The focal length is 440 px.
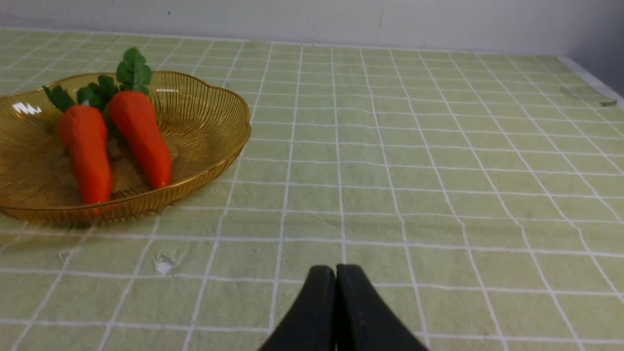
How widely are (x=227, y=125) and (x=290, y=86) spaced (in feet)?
0.579

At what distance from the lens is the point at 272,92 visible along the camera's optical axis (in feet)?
1.904

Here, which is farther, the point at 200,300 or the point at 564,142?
the point at 564,142

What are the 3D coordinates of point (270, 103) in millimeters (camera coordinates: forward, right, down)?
(551, -64, -100)

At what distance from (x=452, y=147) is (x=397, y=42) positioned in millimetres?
333

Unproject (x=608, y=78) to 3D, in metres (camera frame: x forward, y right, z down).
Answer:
(0.790, 0.511, -0.187)

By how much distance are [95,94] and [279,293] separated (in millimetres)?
296

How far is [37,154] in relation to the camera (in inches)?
16.28

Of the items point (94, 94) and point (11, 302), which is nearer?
point (11, 302)

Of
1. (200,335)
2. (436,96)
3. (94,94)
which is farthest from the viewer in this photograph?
(436,96)

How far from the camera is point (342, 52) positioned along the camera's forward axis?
0.729 meters

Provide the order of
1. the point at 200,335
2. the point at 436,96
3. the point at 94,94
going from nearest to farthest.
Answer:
1. the point at 200,335
2. the point at 94,94
3. the point at 436,96

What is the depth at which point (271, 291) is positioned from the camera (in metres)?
0.302

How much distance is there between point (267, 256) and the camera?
1.083 ft

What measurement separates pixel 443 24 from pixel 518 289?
53.9 cm

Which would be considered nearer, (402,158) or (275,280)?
(275,280)

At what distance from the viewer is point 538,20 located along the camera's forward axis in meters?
0.728

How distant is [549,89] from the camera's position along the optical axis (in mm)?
642

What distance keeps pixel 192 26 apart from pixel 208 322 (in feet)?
1.933

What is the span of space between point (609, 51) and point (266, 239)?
2.398ft

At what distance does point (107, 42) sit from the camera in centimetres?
70.4

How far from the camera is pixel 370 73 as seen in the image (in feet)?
2.162

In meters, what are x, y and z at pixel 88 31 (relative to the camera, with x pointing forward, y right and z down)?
(0.739, -0.387, -0.253)
